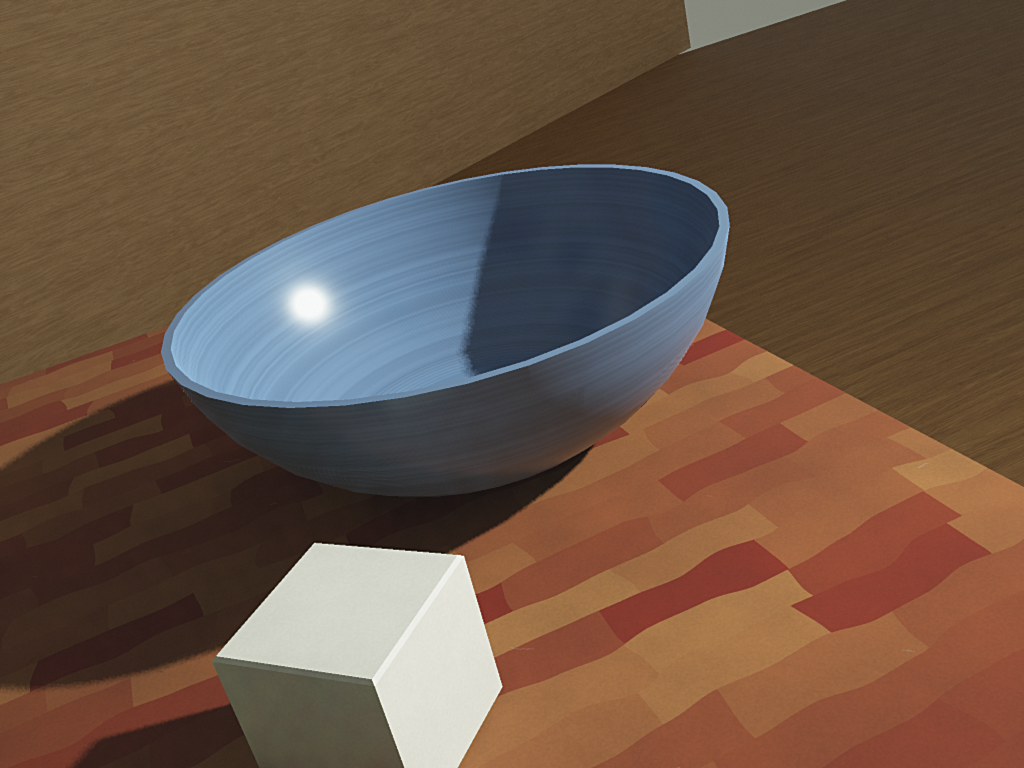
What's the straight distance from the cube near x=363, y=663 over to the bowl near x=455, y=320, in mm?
About 224 mm apart.

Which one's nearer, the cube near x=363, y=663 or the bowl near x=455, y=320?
The cube, by the look of it.

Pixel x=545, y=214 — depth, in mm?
Looks like 419 mm.

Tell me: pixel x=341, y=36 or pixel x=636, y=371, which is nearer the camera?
It's pixel x=636, y=371.

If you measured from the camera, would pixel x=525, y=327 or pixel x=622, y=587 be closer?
pixel x=622, y=587

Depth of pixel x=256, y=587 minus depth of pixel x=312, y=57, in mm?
-3278 mm, approximately.

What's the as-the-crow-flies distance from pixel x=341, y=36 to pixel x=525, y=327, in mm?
They're about 3507 mm apart.

